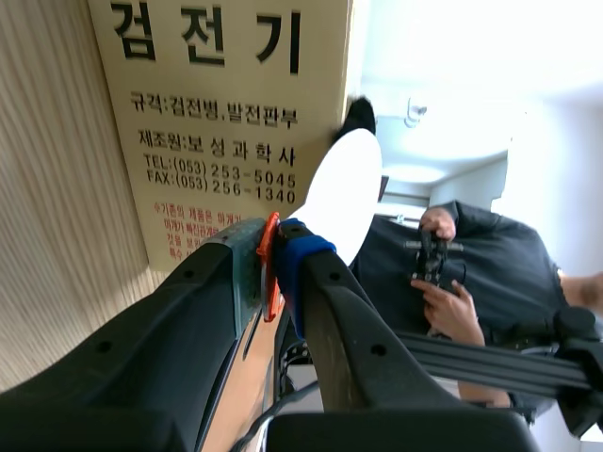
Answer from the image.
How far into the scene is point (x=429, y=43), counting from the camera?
84.7 inches
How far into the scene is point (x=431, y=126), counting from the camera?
110.8 inches
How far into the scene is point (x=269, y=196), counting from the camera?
6.6 inches
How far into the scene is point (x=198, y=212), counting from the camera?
7.2 inches
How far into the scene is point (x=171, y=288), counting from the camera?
3.1 inches
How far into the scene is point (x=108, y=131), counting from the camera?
6.5 inches
